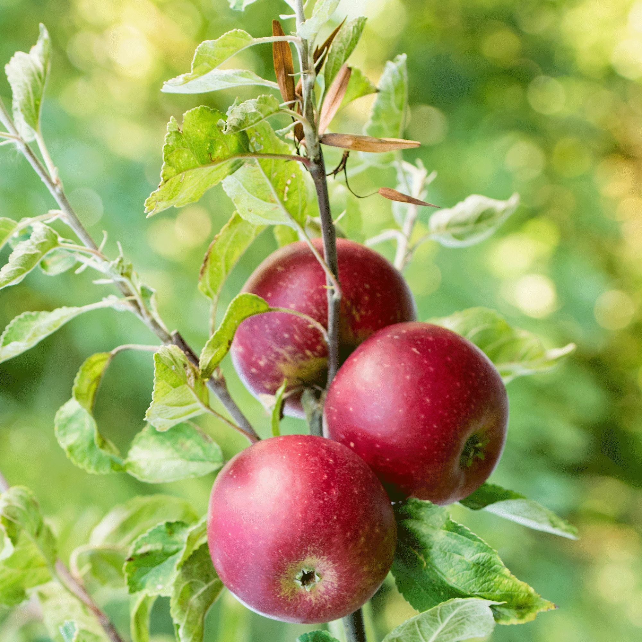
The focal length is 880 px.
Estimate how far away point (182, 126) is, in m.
0.298
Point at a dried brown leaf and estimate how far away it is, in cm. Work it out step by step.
Pixel: (366, 142)
Edges: (320, 138), (418, 146)
Size in the image = √((418 − 320)² + (146 − 138)²) = 98 px
Physical size ≈ 3.6 cm
Distance from the camera = focal length × physical size / size in the image = 880 × 3.6 / 98 = 32.3 cm
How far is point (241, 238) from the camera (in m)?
0.400
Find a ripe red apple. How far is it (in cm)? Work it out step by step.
Pixel: (299, 529)
Edges: (230, 460), (370, 596)
Size in the image = √((370 − 230)² + (596 − 460)²) = 195 px
Physical size ≈ 7.3 cm
Distance from the camera = focal length × physical size / size in the image = 880 × 7.3 / 195 = 32.9 cm
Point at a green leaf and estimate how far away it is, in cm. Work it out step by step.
Pixel: (454, 566)
Edges: (398, 531), (535, 613)
Size in the image = √((535 − 398)² + (613 − 531)²) = 160 px
Physical size ≈ 6.1 cm
Distance from the camera = focal length × physical size / size in the image = 880 × 6.1 / 160 = 33.5 cm
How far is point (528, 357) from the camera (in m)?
0.437
